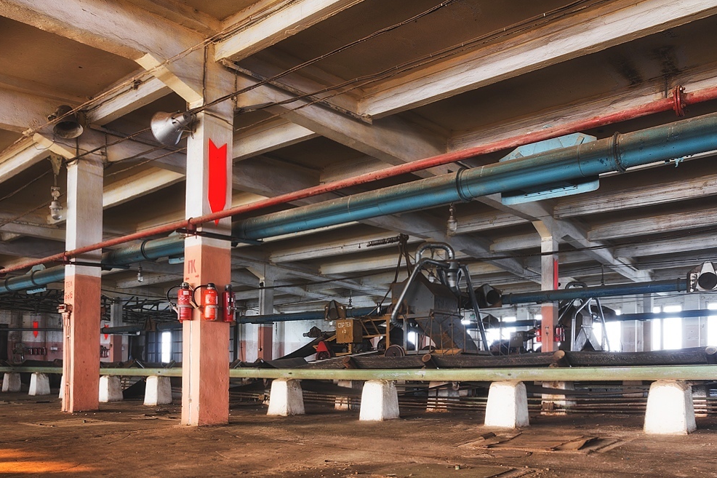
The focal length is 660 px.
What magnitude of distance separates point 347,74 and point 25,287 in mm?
11004

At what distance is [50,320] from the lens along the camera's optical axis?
34366 millimetres

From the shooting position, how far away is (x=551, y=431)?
7.13 meters

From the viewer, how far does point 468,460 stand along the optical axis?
5.36 metres

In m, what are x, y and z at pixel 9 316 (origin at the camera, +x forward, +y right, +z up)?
(32.30, -17.01, -3.76)

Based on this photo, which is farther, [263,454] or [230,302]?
[230,302]

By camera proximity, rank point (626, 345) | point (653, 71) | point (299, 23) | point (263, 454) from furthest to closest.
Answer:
point (626, 345) → point (653, 71) → point (299, 23) → point (263, 454)

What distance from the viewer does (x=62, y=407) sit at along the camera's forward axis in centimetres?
1111

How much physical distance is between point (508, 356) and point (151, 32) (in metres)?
6.17

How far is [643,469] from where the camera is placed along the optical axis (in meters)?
4.78

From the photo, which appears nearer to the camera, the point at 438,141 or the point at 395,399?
the point at 395,399

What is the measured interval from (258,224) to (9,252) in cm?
1301

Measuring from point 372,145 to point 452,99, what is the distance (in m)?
1.50

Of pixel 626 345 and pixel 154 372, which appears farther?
pixel 626 345

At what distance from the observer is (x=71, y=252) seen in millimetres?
10865

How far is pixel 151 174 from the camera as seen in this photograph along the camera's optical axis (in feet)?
46.5

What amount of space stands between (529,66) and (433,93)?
147cm

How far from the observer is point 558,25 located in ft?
27.2

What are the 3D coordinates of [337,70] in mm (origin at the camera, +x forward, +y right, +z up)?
(9826, -319, 2506)

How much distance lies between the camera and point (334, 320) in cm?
1562

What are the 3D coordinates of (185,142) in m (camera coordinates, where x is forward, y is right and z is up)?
(11.88, -3.11, 1.72)

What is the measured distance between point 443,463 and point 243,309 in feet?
91.6

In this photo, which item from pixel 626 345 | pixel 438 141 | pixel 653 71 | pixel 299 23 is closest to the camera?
pixel 299 23
